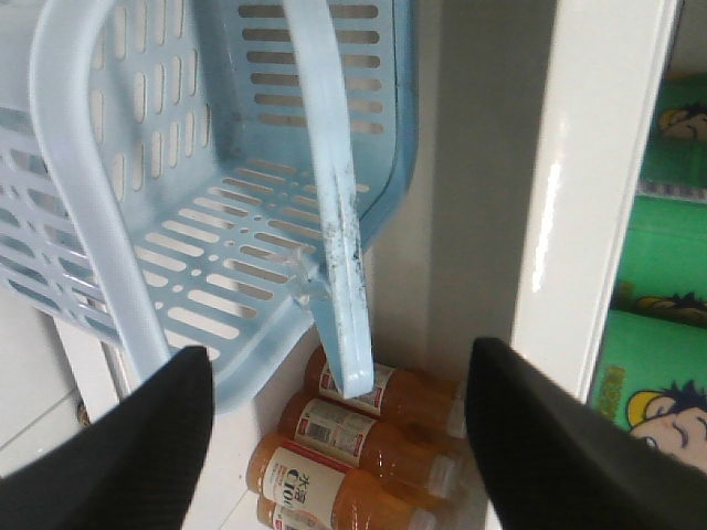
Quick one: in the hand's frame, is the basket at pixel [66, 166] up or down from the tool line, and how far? Up by 3.1 cm
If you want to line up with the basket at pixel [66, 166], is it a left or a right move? Left
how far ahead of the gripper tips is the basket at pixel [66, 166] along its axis 7.0 cm
